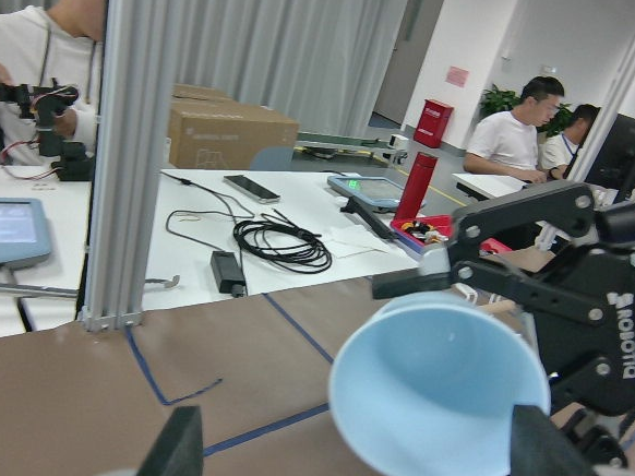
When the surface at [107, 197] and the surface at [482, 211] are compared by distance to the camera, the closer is the surface at [482, 211].
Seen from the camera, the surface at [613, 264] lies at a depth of 0.225 m.
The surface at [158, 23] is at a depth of 0.489 m.
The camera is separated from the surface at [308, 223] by 1.314 m.
